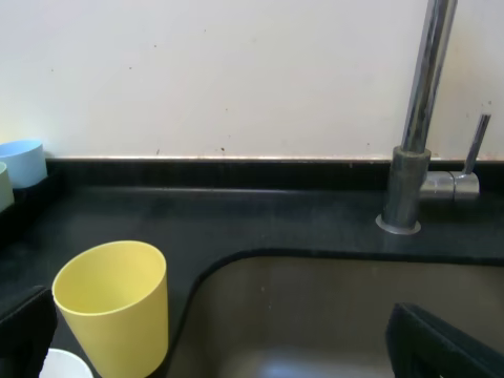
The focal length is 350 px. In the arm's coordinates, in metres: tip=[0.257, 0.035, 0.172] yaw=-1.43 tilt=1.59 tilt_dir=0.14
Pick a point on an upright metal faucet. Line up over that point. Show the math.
Upright metal faucet: pixel (424, 84)
Spot straight below the gripper: below the picture
Offset right in the picture ~ 0.195 m
Offset up in the picture ~ 0.277 m
Picture right, in the arm's axes = (cos(yaw), sin(yaw)) = (cos(-1.43), sin(-1.43)) = (0.140, -0.990)
Picture up, in the arm's axes = (-sin(yaw), cos(yaw)) = (0.990, 0.140)
Move = offset right * picture right + offset up * picture up = 0.195 * (0.140, -0.990) + 0.277 * (0.990, 0.140) = (0.302, -0.154) m
New position = tip + move = (0.257, 0.035) + (0.302, -0.154) = (0.559, -0.119) m
Distance to move = sqrt(0.302**2 + (-0.154)**2) = 0.339 m
Already lined up (within 0.02 m)? 0.339 >= 0.02, so no
